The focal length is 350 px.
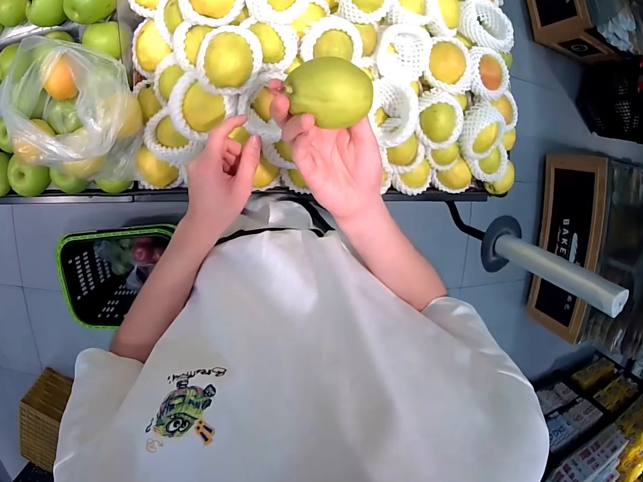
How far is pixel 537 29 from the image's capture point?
139.6 cm

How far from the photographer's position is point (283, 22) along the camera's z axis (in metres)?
0.38

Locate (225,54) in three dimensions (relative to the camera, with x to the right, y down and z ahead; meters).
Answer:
(-0.102, -0.214, 0.347)

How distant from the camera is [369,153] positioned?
0.34 m

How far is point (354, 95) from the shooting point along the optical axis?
0.850 feet

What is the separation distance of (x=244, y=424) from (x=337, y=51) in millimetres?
419

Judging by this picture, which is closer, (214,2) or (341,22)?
(214,2)

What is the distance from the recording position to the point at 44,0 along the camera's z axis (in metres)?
0.29

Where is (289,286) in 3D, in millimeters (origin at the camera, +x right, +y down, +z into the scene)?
(-34, 49, 379)

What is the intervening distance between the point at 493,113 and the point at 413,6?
8.25 inches

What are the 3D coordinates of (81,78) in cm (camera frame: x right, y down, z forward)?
(-32.9, -23.1, 36.4)

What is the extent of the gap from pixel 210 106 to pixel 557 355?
9.505 feet

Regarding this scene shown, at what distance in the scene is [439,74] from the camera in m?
0.46

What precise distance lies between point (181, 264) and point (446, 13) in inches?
20.67

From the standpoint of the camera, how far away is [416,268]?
1.459 feet

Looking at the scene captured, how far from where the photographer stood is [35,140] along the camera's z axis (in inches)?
12.90

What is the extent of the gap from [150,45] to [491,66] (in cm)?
53.5

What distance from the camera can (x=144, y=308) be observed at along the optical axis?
1.289ft

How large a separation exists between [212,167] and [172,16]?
0.24 meters

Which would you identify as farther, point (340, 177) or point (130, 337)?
point (130, 337)
